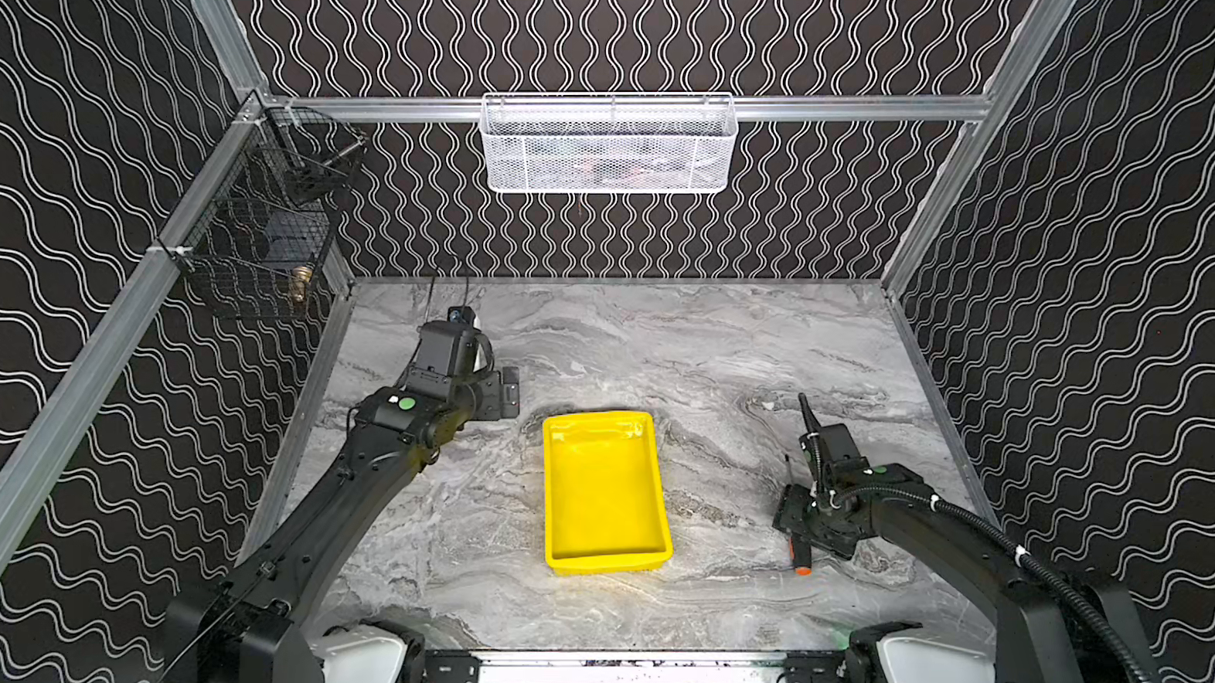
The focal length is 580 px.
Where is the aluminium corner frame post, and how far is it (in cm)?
(946, 195), 106.7 cm
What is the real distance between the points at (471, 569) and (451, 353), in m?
0.41
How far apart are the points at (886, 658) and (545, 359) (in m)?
0.70
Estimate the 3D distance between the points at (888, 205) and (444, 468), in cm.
96.5
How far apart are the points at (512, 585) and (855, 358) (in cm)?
75.3
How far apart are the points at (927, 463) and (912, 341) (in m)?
0.33
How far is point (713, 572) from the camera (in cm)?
85.6
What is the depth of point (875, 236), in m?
1.18
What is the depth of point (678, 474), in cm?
95.7
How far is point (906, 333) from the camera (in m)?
1.20
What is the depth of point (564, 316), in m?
1.17
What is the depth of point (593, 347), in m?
1.12
